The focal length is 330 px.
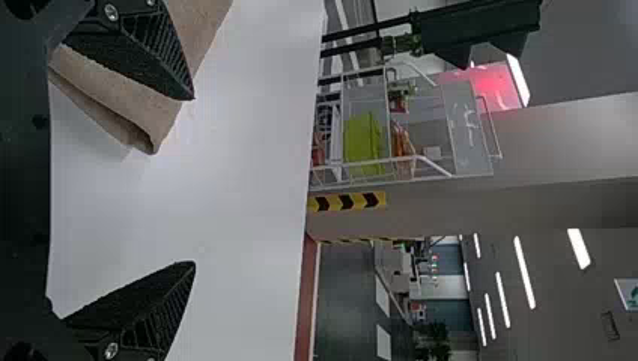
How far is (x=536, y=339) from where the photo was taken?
535.7 centimetres

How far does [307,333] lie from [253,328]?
2.677 meters

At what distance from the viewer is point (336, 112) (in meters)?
2.515

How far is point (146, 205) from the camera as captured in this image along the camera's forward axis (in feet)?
1.028

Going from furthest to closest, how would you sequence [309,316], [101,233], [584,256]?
[584,256] > [309,316] > [101,233]

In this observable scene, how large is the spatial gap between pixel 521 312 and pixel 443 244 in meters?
4.519

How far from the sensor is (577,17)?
3.522 meters

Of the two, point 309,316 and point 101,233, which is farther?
point 309,316

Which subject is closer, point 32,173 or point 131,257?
point 32,173

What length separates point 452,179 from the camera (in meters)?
2.312

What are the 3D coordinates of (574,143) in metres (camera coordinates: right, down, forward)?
(1.681, -0.239, 2.175)

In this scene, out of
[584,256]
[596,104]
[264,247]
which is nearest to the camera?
[264,247]

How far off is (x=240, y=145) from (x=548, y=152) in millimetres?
2378

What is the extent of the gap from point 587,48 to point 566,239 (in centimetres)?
221.2

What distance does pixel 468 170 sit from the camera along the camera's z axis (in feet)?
6.074

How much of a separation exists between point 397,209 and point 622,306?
2386 millimetres

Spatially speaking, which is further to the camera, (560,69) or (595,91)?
(560,69)

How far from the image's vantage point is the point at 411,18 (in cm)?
217.5

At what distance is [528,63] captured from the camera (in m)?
4.593

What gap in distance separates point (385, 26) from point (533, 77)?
3394 mm

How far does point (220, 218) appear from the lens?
42.4cm

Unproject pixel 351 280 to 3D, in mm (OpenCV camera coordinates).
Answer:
(381, 1416, 4555)

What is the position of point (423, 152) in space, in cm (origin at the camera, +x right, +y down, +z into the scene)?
(75.8, -20.2, 248.8)
